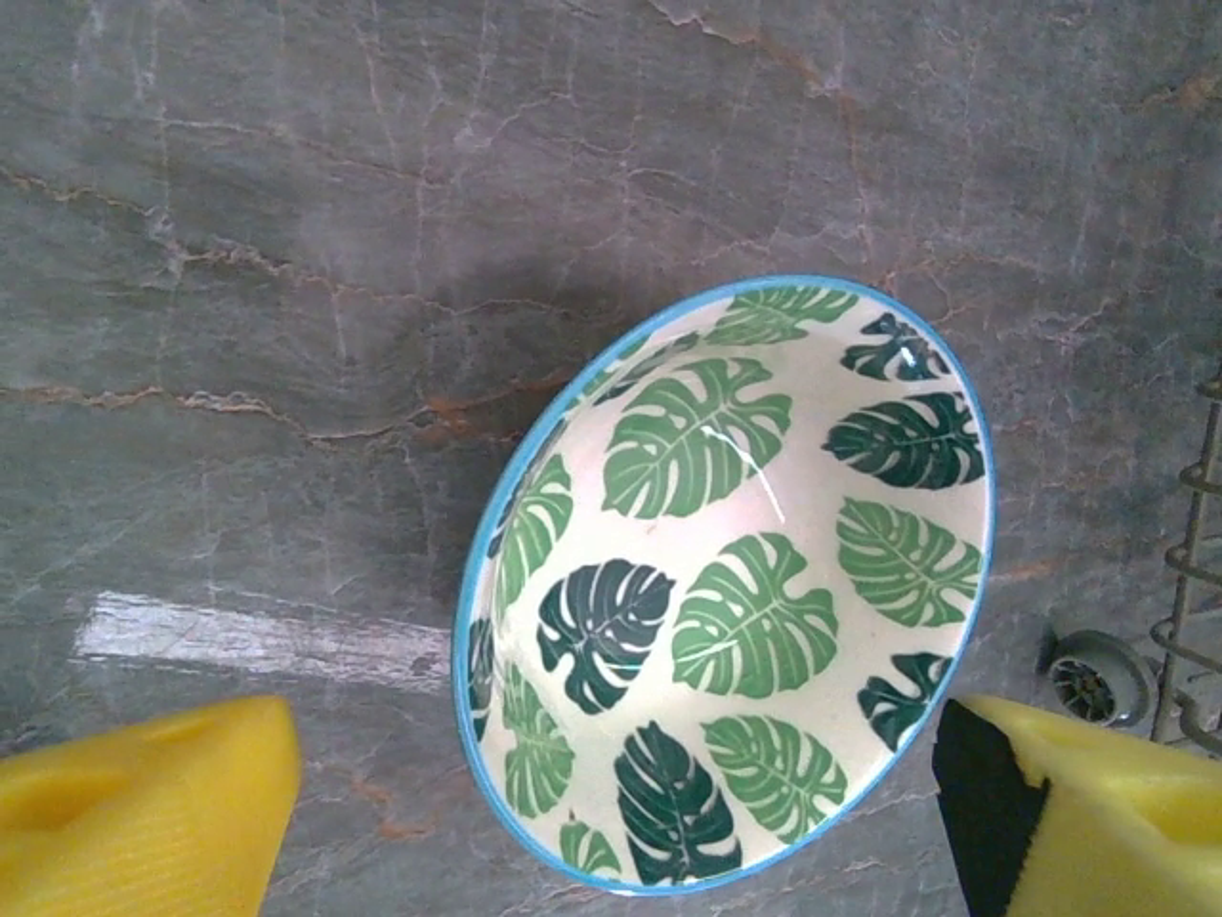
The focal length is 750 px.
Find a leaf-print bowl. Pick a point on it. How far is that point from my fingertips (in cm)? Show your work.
Where the fingertips would meet: pixel (611, 738), depth ≈ 9.4 cm
Leaf-print bowl: pixel (728, 568), depth ≈ 19.2 cm
Ahead = object depth - fingertip depth = 19.2 - 9.4 = 9.8 cm
Right of the fingertips ≈ 3.1 cm
Down from the fingertips ≈ -0.7 cm
Distance = sqrt(ahead^2 + right^2 + down^2) = sqrt(9.8^2 + 3.1^2 + (-0.7)^2) = 10.3 cm
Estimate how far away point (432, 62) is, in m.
0.14
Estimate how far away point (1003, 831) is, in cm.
7.8
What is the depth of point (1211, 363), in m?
0.29
